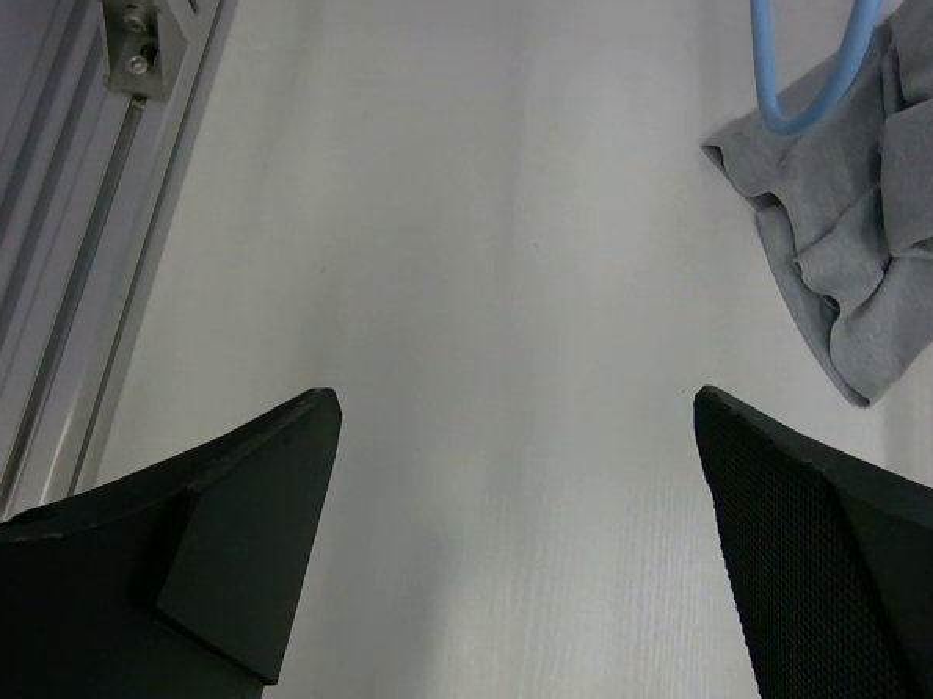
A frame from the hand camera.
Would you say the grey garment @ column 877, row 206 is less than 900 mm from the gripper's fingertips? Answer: yes
